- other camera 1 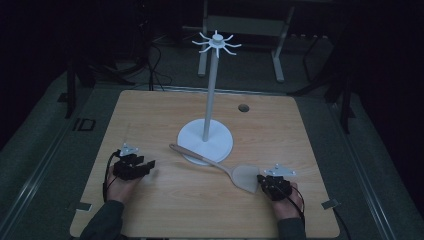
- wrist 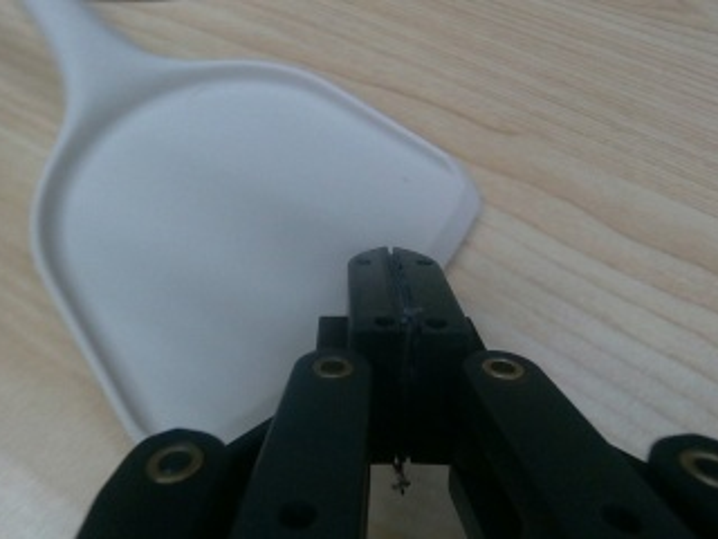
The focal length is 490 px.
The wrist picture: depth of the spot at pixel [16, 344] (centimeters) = 10.8
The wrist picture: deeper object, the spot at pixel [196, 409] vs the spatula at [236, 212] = spatula at [236, 212]
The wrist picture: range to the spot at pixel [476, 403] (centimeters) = 6.8
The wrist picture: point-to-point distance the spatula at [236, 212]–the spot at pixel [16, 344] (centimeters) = 6.0
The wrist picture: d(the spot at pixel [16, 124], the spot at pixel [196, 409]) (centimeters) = 10.8
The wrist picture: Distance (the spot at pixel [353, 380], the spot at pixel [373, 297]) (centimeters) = 2.0
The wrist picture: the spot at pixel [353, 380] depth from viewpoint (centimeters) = 7.0
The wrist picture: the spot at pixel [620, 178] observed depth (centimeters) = 14.5
